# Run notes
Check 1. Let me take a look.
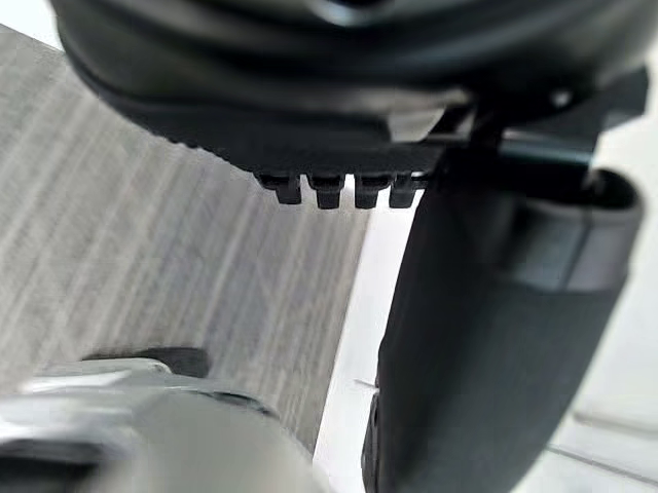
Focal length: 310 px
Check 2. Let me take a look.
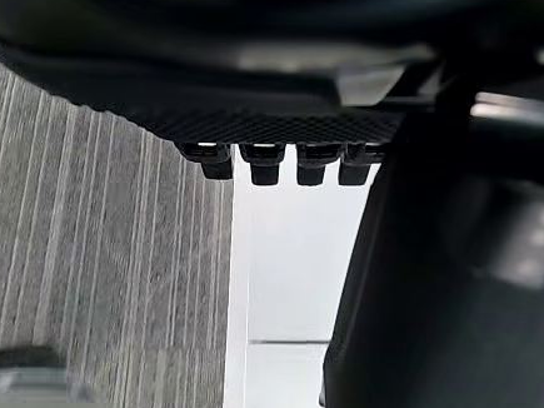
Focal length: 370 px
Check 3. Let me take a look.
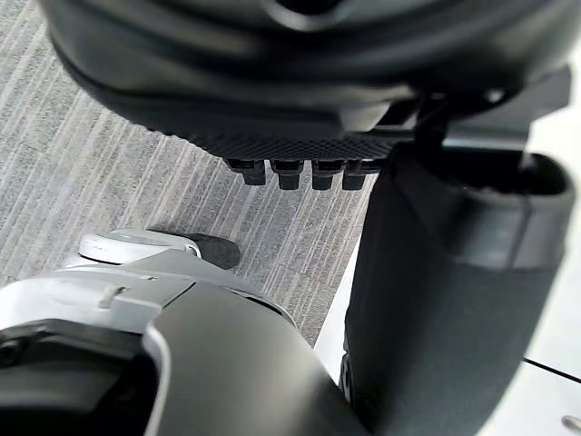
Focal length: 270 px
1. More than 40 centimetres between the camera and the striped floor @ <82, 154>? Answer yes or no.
yes
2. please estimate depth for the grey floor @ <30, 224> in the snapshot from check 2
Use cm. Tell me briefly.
56.5 centimetres.
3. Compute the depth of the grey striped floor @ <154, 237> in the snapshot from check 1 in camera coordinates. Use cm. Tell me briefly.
Estimated at 55.6 centimetres.
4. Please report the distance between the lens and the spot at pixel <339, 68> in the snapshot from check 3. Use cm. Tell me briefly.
I'd say 4.6 centimetres.
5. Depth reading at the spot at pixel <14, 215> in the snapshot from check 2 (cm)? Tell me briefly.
55.9 centimetres or so.
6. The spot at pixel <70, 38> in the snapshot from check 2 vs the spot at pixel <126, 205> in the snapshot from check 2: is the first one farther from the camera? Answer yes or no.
no
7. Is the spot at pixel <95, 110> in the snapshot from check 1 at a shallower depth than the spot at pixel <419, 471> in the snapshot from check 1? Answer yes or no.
no
